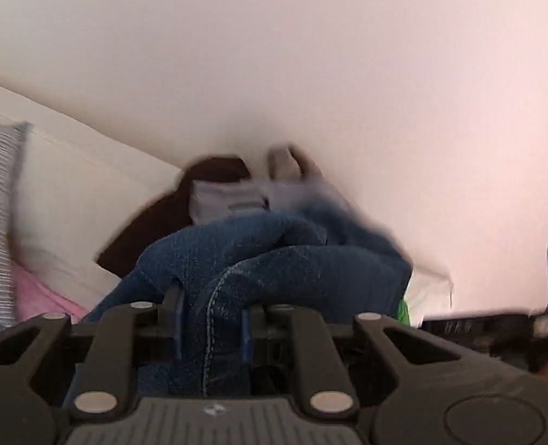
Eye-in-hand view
The distance between the lens and pixel (61, 51) is 69.6 cm.
The distance between the lens and pixel (238, 6) is 64.4 cm.
The distance between the lens and pixel (546, 46) is 57.6 cm.
